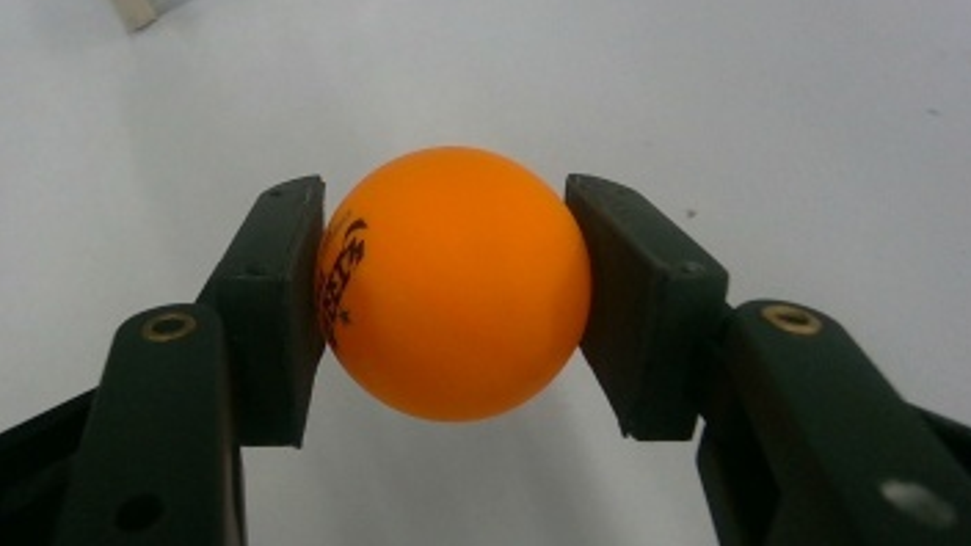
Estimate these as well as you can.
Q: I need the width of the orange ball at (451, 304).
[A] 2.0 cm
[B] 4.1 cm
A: B
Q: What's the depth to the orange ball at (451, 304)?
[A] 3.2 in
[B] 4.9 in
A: A
